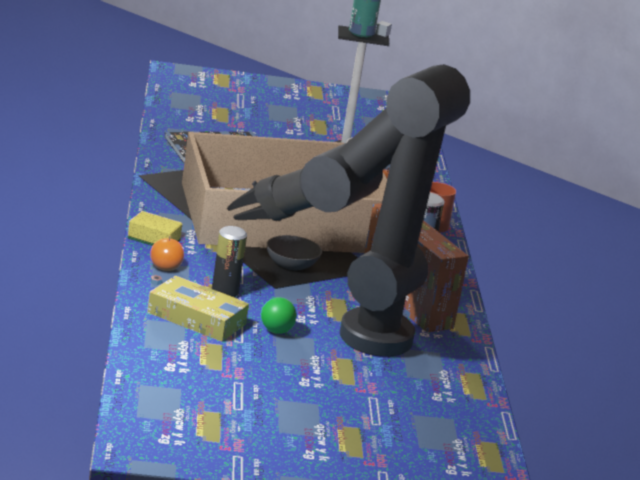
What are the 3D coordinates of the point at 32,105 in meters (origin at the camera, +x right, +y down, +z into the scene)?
(-1.065, -0.498, 6.478)

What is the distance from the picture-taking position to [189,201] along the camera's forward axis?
3.679 metres

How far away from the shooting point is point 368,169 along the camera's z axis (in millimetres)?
3130

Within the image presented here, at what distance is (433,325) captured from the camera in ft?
10.937

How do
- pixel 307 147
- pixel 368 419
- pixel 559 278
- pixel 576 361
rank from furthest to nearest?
pixel 559 278, pixel 576 361, pixel 307 147, pixel 368 419

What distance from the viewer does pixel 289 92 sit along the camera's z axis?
4414 mm

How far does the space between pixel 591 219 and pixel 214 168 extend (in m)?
2.782

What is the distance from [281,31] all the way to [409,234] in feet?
13.581

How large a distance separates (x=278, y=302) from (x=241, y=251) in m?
0.144

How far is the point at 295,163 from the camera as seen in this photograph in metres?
3.816

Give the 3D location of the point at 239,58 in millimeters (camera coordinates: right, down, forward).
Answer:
(-336, -757, 7292)

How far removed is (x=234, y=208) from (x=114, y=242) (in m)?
2.229

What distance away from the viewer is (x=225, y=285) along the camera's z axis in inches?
130.59

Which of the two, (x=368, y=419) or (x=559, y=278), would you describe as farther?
(x=559, y=278)

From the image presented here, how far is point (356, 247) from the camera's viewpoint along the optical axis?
11.823ft

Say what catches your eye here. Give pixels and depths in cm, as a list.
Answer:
- box [198,308]: 318.8 cm
- can [229,260]: 329.5 cm

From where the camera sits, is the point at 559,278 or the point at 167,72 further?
the point at 559,278

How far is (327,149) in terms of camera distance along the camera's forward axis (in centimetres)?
381.5
